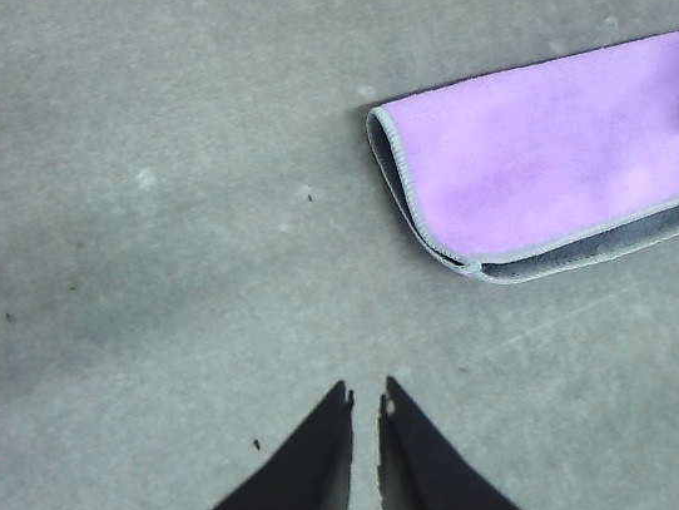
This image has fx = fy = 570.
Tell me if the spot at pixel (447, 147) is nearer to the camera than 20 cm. Nope
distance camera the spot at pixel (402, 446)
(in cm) 9.5 cm
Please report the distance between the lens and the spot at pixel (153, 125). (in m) 0.290 m
